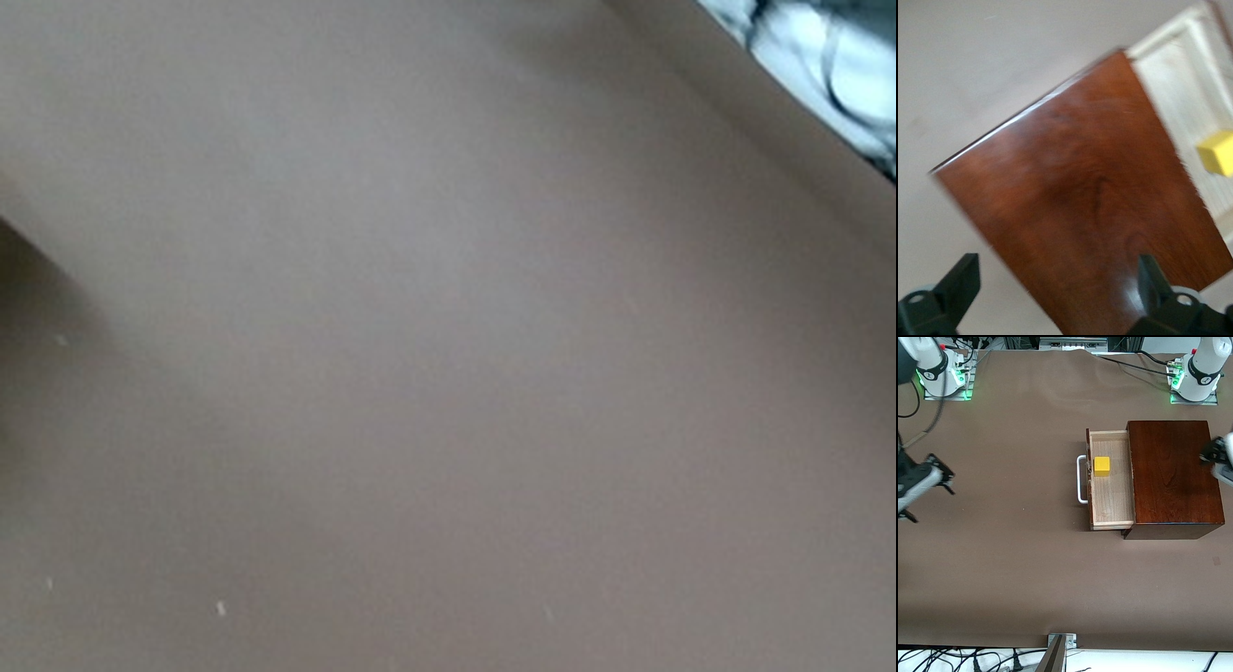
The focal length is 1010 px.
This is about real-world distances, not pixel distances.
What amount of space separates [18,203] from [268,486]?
23.2cm

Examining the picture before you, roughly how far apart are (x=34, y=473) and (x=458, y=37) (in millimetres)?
365

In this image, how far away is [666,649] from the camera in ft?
1.839

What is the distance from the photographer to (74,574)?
1.985 ft

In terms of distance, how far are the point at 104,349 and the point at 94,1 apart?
0.218 m

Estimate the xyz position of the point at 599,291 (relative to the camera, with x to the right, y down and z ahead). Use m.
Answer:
(0.090, -0.026, 0.597)

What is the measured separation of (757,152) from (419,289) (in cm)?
21.9

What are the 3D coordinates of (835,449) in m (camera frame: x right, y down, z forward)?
(0.227, 0.067, 0.567)

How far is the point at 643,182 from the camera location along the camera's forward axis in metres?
0.604

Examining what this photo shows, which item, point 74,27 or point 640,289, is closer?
point 640,289

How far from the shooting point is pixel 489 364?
59.7 cm

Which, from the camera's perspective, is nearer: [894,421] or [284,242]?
[894,421]

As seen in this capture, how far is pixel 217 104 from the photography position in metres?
0.640

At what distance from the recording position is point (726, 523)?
0.568m

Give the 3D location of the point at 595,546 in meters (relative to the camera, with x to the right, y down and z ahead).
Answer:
(0.086, 0.123, 0.574)

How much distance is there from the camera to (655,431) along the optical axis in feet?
1.905

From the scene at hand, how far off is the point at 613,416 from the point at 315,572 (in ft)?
0.647

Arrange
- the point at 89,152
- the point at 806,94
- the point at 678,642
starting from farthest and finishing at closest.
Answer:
the point at 89,152, the point at 806,94, the point at 678,642

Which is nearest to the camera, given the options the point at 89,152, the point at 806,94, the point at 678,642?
the point at 678,642

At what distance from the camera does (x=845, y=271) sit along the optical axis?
583 millimetres

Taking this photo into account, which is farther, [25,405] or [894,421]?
[25,405]

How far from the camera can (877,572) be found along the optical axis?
21.81 inches

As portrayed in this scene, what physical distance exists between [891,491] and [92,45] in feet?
1.819
